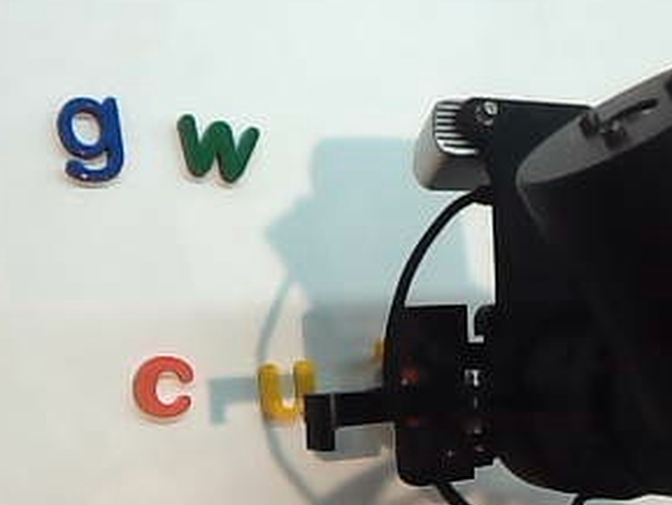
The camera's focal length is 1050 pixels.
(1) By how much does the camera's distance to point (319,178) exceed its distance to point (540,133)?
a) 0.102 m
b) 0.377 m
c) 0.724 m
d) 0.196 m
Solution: a) 0.102 m
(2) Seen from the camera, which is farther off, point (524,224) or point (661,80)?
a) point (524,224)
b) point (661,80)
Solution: a) point (524,224)
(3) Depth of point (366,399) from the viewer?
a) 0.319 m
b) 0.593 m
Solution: a) 0.319 m
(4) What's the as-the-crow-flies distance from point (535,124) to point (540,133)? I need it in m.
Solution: 0.003 m.
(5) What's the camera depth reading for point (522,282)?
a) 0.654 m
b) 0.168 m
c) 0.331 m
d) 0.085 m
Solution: c) 0.331 m
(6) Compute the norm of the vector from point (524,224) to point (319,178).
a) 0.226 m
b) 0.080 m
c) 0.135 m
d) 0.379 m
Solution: c) 0.135 m
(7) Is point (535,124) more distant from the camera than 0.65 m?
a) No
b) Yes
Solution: a) No
